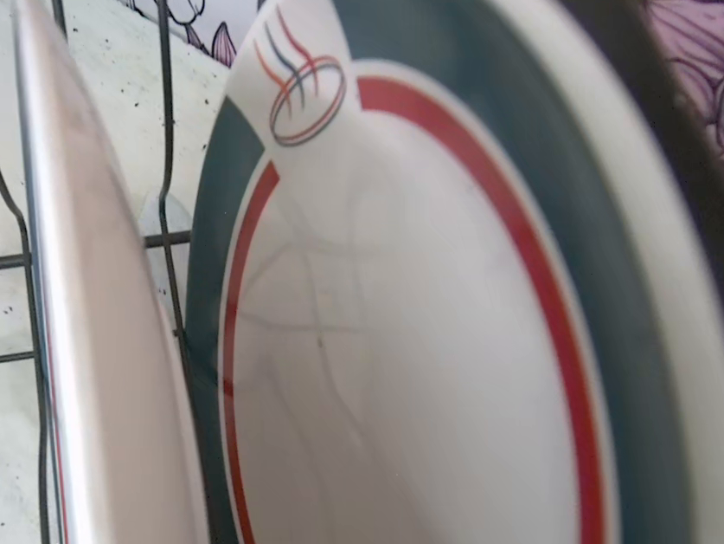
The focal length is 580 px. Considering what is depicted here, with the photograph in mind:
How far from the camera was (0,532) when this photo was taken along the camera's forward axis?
0.170 meters

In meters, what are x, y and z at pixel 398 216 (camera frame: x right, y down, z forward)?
(0.005, -0.008, 0.105)

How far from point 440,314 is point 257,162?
0.213 ft

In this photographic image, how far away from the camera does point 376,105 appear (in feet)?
0.352

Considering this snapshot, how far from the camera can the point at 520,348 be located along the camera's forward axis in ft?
0.279

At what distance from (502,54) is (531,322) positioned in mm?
30

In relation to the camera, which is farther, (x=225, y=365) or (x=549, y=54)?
(x=225, y=365)

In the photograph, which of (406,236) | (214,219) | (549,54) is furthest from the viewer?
(214,219)

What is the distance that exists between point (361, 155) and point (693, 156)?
0.046m

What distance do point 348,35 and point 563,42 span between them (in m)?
0.048

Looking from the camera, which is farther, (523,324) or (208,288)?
(208,288)

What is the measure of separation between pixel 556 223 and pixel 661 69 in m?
0.041

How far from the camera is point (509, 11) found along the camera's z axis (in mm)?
76

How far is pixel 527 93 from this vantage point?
3.00 inches

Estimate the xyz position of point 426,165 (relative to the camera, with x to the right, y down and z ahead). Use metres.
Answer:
(0.008, -0.014, 0.099)

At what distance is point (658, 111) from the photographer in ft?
0.341

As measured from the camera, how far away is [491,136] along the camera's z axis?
0.086 m

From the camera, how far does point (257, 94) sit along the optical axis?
13.7 centimetres

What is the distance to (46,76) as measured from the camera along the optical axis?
76mm

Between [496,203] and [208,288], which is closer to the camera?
[496,203]

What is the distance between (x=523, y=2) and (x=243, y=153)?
8.3 cm

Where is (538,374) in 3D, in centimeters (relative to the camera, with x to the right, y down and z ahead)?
(2.1, 1.3, 8.2)

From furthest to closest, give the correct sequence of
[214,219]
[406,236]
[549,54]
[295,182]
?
[214,219], [295,182], [406,236], [549,54]
